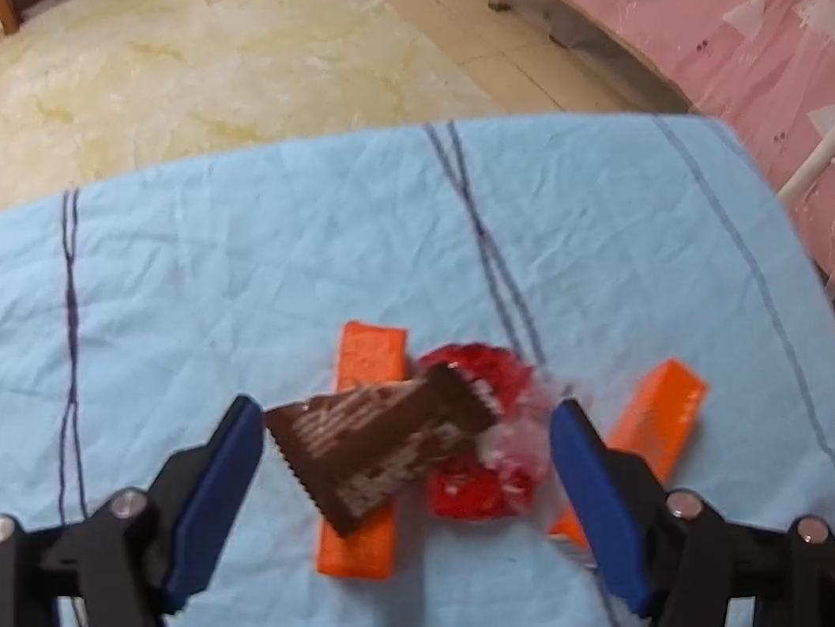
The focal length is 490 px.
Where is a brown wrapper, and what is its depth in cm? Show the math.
Location: (360, 444)
Edges: (298, 479), (453, 370)
Apparent size = sqrt((453 - 298)^2 + (479 - 370)^2) = 189 px
Physical size: about 6.0 cm
Depth = focal length * physical size / apparent size = 490 * 6.0 / 189 = 15.6 cm
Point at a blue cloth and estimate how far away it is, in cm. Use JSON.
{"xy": [645, 244], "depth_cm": 24.0}
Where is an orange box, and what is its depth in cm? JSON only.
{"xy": [374, 351], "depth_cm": 17.3}
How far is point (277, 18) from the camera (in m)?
1.497
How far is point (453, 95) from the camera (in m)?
1.377
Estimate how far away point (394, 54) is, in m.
1.446
